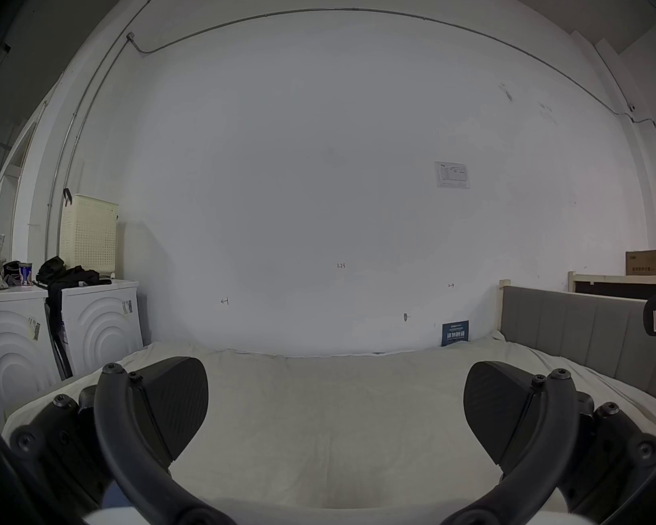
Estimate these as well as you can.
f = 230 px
How far is point (444, 186) from where the picture was taken in inches?
=> Somewhere near 45.1 inches.
Does point (336, 199) fall at a range of less than 31 inches from the camera?
=> no
Please give distance of point (336, 199) from point (247, 167). Use inches.
=> About 21.5 inches apart.
